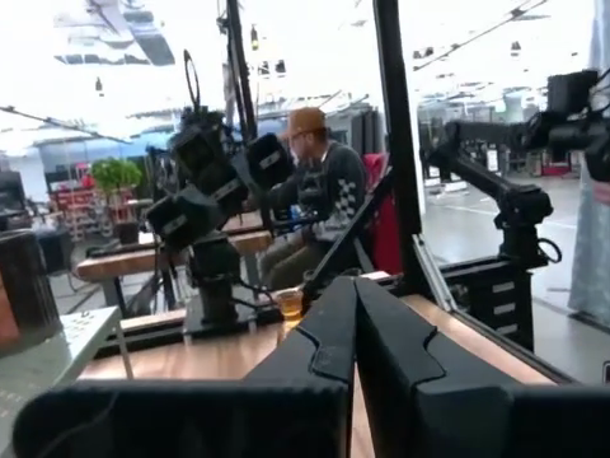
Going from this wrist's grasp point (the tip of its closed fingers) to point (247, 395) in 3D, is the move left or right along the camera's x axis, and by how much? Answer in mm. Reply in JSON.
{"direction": "left", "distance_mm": 19}

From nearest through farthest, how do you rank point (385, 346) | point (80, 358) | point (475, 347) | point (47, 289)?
1. point (385, 346)
2. point (80, 358)
3. point (47, 289)
4. point (475, 347)

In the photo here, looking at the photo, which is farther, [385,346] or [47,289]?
[47,289]

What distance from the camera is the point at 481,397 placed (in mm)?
41

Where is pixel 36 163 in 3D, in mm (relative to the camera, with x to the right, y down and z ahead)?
(-2525, -615, 3942)

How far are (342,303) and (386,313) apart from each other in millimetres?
10

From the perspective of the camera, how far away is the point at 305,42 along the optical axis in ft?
12.78

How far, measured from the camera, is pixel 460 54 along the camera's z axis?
13.385 feet

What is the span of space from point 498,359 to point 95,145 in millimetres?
4273

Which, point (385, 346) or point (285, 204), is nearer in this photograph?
point (385, 346)

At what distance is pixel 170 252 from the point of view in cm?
51.7

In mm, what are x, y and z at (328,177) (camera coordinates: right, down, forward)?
(99, -213, 1712)

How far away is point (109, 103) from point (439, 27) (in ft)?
10.71

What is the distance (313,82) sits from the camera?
13.143ft

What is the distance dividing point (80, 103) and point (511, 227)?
4.17 metres

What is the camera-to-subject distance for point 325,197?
173.0 cm

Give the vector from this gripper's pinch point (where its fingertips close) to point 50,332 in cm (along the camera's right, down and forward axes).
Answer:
(-23.6, 7.0, 25.4)

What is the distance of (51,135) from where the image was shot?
3.92m

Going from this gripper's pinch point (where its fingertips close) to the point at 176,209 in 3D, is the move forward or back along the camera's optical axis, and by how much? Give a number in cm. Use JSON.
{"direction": "forward", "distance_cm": 39.3}

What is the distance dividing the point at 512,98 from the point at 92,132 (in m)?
4.16

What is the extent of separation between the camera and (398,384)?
6.8 centimetres

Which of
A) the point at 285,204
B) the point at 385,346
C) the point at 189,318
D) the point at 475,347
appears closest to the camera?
the point at 385,346

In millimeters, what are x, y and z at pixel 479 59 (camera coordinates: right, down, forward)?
(1774, -1720, 4099)

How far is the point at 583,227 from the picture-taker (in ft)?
6.93

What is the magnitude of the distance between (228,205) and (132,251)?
1.33 m

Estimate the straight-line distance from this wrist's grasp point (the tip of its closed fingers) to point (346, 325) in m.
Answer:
0.03
